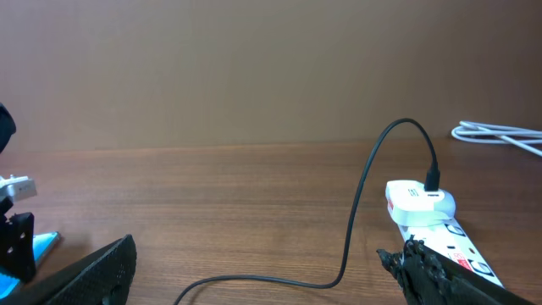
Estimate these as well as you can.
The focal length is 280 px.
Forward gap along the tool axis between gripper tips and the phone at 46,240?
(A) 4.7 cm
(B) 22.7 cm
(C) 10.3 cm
(B) 22.7 cm
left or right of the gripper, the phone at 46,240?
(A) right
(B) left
(B) left
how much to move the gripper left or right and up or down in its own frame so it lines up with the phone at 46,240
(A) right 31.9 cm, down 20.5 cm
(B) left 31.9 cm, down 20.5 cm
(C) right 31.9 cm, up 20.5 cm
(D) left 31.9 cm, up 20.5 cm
(B) left 31.9 cm, down 20.5 cm
